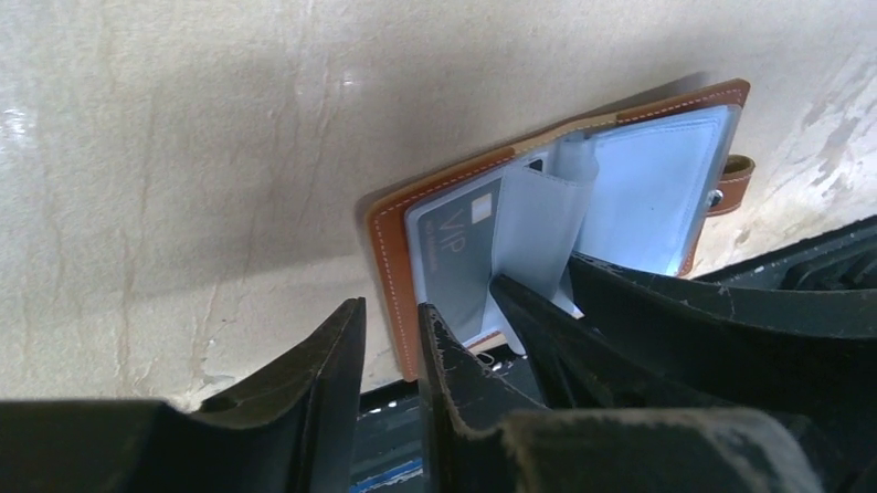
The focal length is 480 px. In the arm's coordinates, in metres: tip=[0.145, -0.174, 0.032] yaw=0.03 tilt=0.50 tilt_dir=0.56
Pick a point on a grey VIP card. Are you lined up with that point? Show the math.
Grey VIP card: at (455, 227)
Going straight down, the gripper lands at: (360, 260)
Offset right in the picture ≈ 0.033 m
Offset up in the picture ≈ 0.011 m
Picture right, in the arm's axes = (cos(yaw), sin(yaw)) = (cos(0.03), sin(0.03)) = (1.000, 0.030)
Picture up, in the arm's axes = (-sin(yaw), cos(yaw)) = (-0.030, 1.000)
Move = offset right × picture right + offset up × picture up = 0.033 × (1.000, 0.030) + 0.011 × (-0.030, 1.000) = (0.033, 0.012) m
Goal = tip + move = (0.145, -0.174) + (0.033, 0.012) = (0.178, -0.162) m
Length of the move = √(0.033² + 0.012²) = 0.035 m
Lined up (within 0.02 m)? 0.035 ≥ 0.02, so no
